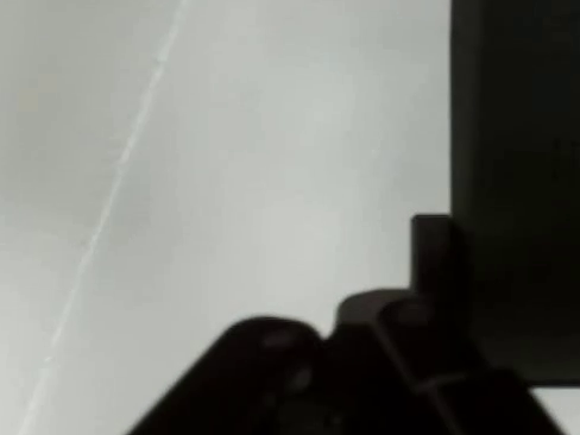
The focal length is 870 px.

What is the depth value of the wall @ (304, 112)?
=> 0.421 m
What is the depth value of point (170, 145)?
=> 0.458 m
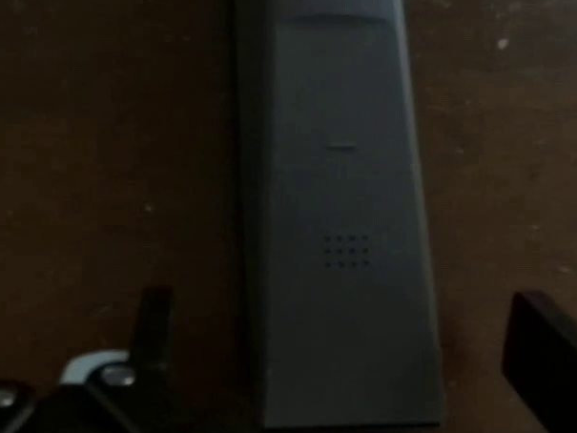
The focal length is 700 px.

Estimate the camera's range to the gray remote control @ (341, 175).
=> 0.172 m
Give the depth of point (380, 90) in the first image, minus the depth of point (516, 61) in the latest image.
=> 0.193 m
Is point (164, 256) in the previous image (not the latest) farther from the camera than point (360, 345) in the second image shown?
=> yes
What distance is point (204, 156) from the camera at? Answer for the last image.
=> 0.186 m
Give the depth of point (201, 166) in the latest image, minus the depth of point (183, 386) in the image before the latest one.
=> 0.074 m
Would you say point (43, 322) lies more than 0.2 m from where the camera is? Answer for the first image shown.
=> yes
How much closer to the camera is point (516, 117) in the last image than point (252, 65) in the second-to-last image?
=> 0.234 m
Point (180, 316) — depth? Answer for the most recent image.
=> 0.175 m
